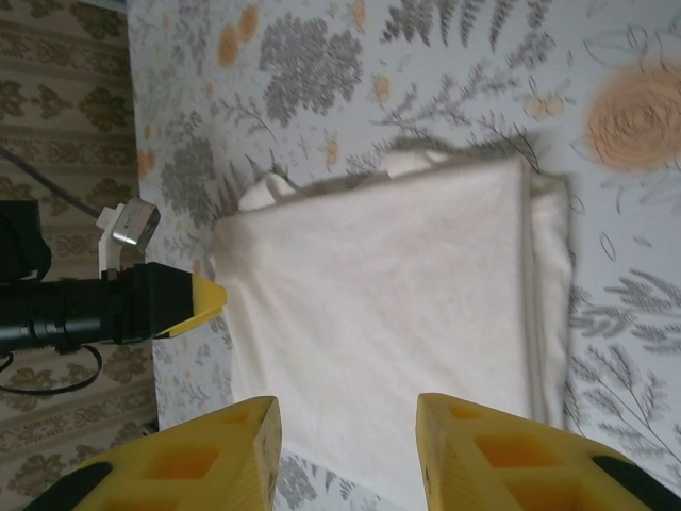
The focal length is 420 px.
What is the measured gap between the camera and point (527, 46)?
210 millimetres

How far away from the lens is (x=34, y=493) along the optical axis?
637 mm

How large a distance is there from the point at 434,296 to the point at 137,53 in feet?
1.846

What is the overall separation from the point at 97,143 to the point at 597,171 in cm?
70.1

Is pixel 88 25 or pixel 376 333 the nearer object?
pixel 376 333

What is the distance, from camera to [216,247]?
43.1 cm

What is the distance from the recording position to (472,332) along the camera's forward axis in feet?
0.764

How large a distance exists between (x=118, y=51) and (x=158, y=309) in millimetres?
542

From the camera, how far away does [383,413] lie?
0.954 feet

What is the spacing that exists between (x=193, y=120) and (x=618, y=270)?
445 millimetres

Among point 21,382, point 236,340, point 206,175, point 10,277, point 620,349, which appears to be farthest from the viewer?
point 21,382

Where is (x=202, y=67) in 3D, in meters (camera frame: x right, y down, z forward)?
(-0.153, -0.204, 0.448)

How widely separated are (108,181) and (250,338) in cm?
44.2

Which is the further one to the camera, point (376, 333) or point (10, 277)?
point (10, 277)

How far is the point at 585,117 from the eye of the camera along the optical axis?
19.4cm

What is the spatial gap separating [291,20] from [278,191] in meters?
0.139

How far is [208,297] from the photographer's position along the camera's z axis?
35.1 cm

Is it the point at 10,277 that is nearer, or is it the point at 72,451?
the point at 10,277

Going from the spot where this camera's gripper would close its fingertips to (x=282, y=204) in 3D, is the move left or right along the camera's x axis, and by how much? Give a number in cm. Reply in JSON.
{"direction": "left", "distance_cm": 5.3}

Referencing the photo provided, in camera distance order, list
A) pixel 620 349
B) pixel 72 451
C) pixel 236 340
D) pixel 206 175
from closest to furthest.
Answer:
pixel 620 349
pixel 236 340
pixel 206 175
pixel 72 451

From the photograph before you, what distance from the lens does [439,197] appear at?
9.51 inches

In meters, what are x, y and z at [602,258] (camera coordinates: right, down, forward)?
(0.123, 0.001, 0.196)

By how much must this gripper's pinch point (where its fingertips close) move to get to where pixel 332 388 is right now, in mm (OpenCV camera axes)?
(-10, 69, 234)

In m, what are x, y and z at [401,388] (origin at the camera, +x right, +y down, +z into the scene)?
(0.039, 0.088, 0.276)

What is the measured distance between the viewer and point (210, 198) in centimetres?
46.6

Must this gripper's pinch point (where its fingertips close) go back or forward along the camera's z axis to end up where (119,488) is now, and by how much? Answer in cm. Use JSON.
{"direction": "back", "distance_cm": 3.6}

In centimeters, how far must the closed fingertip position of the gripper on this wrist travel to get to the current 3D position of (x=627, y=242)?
16.5
